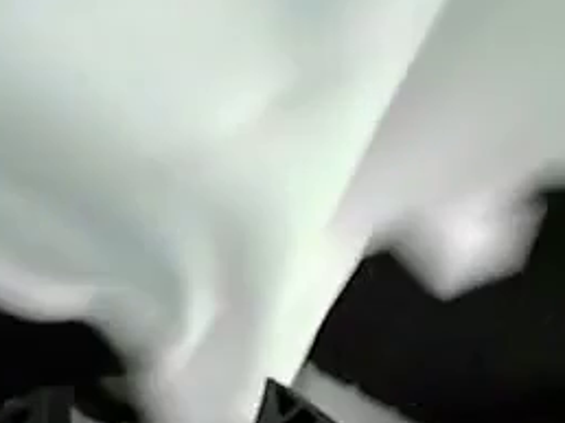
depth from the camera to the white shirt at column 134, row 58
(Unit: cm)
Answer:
about 15.4 centimeters
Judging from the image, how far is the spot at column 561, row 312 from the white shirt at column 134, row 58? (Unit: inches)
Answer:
about 4.4 inches
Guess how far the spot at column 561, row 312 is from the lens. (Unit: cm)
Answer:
about 21.6 centimeters
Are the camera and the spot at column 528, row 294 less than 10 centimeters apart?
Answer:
no
